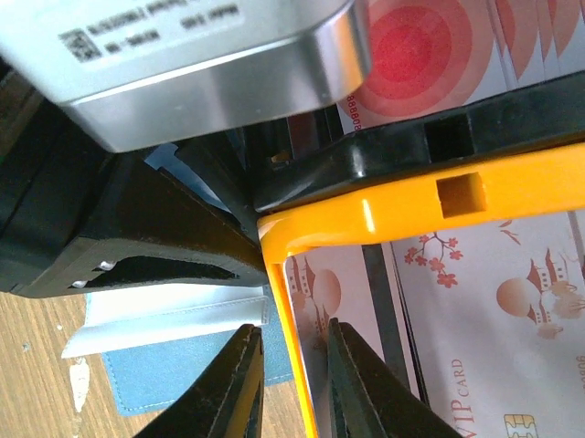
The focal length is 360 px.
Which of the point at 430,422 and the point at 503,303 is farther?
the point at 503,303

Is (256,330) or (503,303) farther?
(503,303)

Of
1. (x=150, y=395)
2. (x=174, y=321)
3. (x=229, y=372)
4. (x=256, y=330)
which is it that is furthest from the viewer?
(x=150, y=395)

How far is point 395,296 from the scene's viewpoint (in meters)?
0.130

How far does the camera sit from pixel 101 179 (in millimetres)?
69

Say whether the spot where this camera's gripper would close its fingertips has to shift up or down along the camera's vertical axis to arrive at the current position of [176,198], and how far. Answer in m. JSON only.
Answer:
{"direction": "up", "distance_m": 0.038}

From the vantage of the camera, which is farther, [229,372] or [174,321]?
[174,321]

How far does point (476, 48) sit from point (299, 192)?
8.7 centimetres

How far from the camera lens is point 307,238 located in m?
0.084

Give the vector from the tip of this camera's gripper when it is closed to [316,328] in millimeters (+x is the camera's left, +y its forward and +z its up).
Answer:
(-6, 5, 2)

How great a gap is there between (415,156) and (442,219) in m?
0.012

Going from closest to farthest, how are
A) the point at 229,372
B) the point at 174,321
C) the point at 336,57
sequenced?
1. the point at 336,57
2. the point at 229,372
3. the point at 174,321

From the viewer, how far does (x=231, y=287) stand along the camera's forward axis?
0.500 feet

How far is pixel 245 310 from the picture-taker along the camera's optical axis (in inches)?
5.80

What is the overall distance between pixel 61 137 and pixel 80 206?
0.045 feet

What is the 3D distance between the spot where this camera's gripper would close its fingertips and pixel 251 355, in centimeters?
1.7

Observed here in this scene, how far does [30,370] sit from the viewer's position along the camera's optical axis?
200mm

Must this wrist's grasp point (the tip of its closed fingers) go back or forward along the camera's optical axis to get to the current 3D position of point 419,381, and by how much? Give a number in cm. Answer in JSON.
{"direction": "forward", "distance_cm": 3.4}

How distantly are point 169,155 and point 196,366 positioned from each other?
10.8 centimetres

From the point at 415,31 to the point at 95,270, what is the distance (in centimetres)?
12.8

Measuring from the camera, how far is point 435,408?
128 mm

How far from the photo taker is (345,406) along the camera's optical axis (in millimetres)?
80

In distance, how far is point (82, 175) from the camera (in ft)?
0.217

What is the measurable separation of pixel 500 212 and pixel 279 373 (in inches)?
4.95

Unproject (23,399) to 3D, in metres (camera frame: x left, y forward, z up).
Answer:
(0.156, 0.204, -0.103)

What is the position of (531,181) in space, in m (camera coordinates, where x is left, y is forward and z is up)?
(-0.039, 0.058, 0.006)

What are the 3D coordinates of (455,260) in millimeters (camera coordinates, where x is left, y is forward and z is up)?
(-55, 121, -14)
